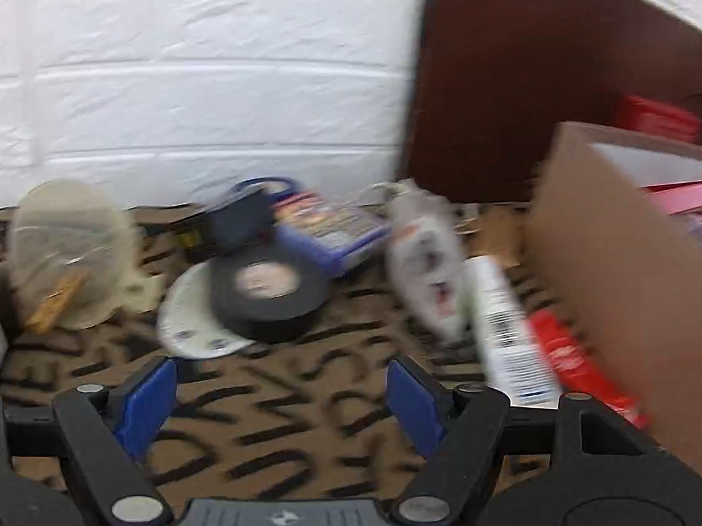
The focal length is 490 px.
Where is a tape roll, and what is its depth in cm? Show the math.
Position in the image: (270, 293)
Edge pixels: (211, 294), (329, 290)
Span in pixels = sqrt((329 - 211)^2 + (294 - 290)^2) = 118 px
True span: about 6.4 cm
Depth = focal length * true span / span in pixels = 490 * 6.4 / 118 = 26.6 cm
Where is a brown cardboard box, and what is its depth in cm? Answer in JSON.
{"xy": [648, 296], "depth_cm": 24.1}
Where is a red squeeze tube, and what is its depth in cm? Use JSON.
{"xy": [575, 370], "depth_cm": 24.2}
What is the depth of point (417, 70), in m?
0.367
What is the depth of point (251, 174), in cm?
39.3
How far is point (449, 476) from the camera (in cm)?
6.5
